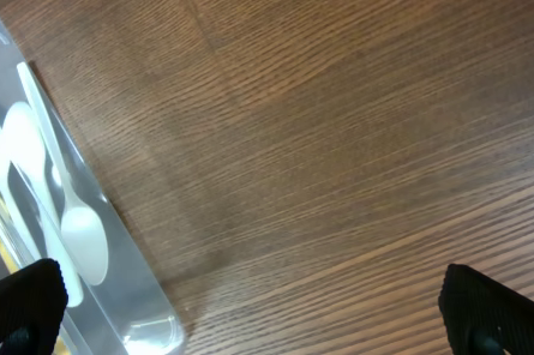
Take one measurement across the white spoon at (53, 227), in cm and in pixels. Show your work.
True size ≈ 15.8 cm
Endpoints: (10, 107), (81, 302)
Size in pixels = √((81 - 10)² + (302 - 107)²) = 208 px
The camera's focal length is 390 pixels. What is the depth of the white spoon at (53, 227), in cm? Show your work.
Depth = focal length · true size / size in pixels = 390 · 15.8 / 208 = 29.6 cm
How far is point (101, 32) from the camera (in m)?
0.27
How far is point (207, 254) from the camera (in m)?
0.28
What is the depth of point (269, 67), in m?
0.25
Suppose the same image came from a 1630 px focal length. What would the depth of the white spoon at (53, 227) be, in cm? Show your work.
Depth = focal length · true size / size in pixels = 1630 · 15.8 / 208 = 123.8 cm
